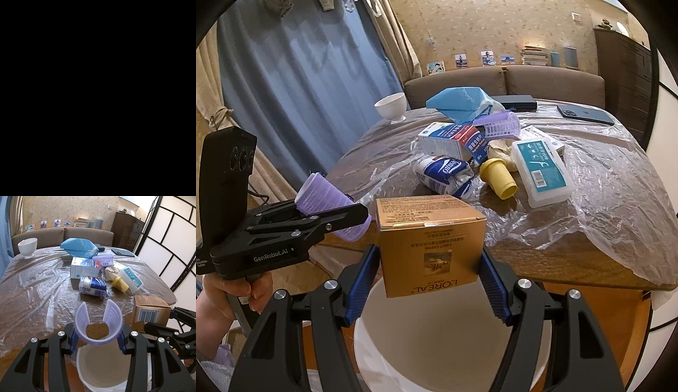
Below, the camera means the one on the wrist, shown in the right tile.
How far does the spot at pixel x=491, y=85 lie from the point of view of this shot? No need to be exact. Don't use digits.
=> one thousand one hundred twenty-six millimetres
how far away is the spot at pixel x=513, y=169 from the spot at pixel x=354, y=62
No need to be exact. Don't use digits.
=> one thousand two hundred fifty-six millimetres
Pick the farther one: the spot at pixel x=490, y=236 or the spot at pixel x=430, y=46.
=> the spot at pixel x=430, y=46
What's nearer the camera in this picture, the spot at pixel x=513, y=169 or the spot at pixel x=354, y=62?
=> the spot at pixel x=513, y=169
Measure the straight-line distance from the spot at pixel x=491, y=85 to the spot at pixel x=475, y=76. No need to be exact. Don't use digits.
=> one hundred thirty-seven millimetres
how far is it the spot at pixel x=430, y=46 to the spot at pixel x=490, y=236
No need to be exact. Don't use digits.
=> one thousand seven hundred thirty-eight millimetres
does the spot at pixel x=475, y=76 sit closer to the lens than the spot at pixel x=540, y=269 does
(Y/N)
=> N
